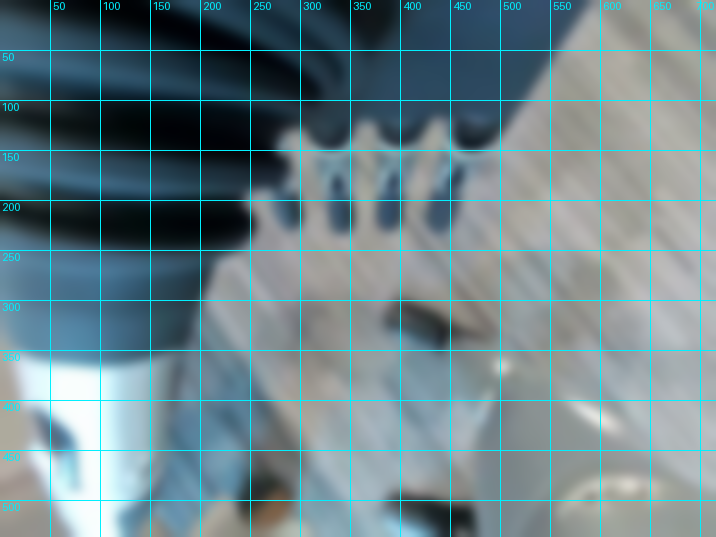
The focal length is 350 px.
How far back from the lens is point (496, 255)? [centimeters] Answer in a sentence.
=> It's roughly 65.2 centimetres from the lens.
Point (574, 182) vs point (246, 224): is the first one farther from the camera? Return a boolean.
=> true
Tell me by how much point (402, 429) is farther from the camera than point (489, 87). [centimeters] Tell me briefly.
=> Around 56.8 centimetres, I think.
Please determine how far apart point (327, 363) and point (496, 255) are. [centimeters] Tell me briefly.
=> roughly 37.3 centimetres
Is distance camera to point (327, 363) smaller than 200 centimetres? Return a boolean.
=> true
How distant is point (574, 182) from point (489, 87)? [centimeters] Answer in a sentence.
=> It comes to 69.8 centimetres.
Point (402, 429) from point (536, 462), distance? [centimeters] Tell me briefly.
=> Roughly 45.8 centimetres.
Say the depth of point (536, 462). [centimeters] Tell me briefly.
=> 22.0 centimetres, roughly.
